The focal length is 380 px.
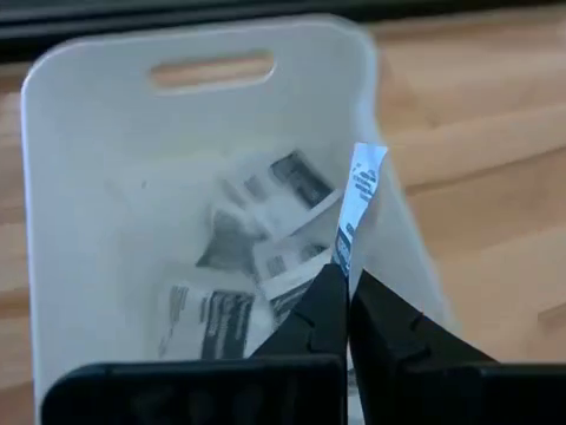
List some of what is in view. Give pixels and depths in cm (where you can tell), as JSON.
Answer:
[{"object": "white tray", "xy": [64, 177], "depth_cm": 15.3}, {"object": "thin packet", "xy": [355, 213]}]

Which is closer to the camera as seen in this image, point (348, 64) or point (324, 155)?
point (348, 64)

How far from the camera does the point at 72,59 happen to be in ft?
0.495

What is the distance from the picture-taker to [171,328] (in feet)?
0.595

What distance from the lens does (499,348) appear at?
196mm

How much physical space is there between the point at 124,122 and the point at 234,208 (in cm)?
6.6

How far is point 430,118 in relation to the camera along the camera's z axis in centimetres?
25.1

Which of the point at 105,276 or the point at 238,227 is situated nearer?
the point at 105,276

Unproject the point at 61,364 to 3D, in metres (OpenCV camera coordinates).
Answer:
(-0.066, 0.046, 0.120)

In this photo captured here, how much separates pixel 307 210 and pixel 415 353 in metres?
0.152

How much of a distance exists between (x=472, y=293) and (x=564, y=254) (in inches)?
2.79

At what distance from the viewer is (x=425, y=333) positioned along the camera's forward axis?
6.5cm

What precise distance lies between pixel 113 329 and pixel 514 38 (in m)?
0.342

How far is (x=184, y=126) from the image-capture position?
7.88 inches

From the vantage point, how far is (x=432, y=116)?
0.252 m

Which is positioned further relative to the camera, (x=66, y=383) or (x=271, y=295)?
(x=271, y=295)

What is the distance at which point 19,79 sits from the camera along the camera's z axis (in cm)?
24.0

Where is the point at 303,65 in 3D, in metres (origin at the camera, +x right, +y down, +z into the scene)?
(0.010, -0.069, 0.180)
